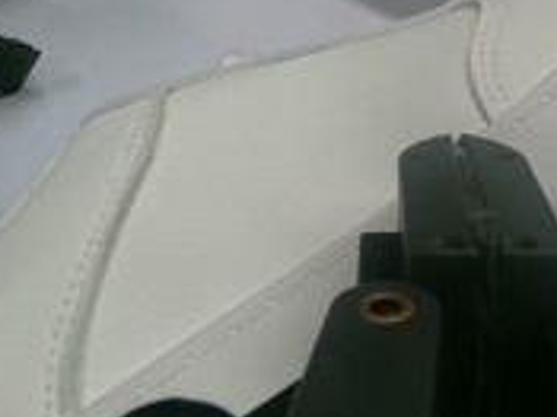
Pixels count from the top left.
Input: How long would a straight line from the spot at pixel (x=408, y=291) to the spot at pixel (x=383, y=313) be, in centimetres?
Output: 0.4
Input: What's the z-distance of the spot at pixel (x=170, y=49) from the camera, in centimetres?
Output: 30.3
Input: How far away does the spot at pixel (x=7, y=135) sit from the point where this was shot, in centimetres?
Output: 27.9
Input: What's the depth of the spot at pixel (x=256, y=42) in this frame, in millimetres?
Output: 299
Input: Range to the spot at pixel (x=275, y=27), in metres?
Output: 0.304
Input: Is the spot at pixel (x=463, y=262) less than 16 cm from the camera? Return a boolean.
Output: true
